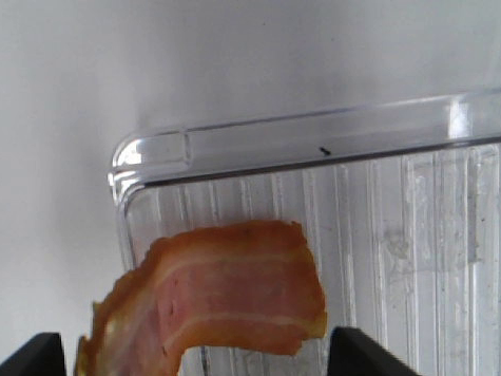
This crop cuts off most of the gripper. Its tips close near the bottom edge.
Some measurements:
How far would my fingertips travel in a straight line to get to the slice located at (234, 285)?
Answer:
6.7 cm
